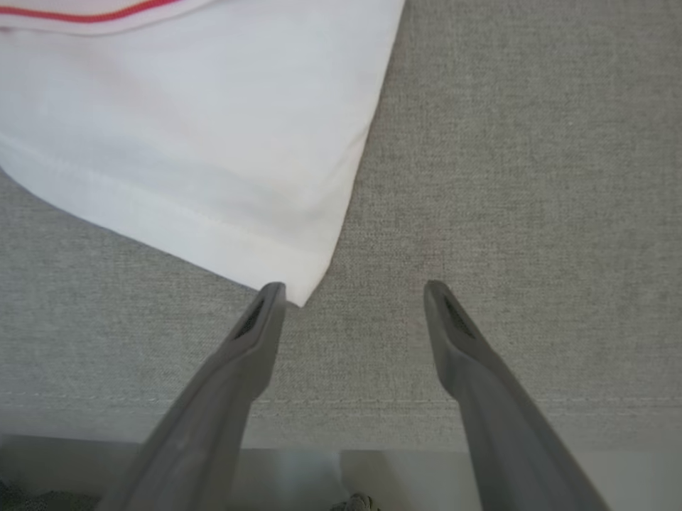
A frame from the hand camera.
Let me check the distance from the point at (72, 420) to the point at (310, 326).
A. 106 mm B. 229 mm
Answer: A
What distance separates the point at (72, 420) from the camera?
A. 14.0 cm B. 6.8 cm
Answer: A
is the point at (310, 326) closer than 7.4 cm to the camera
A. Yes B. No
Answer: B
